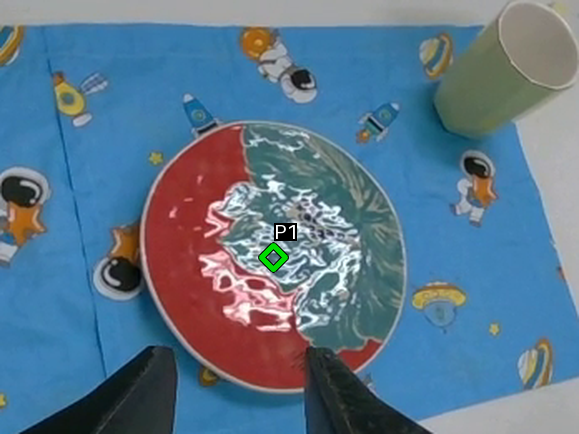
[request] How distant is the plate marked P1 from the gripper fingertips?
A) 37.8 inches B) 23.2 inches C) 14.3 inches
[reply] C
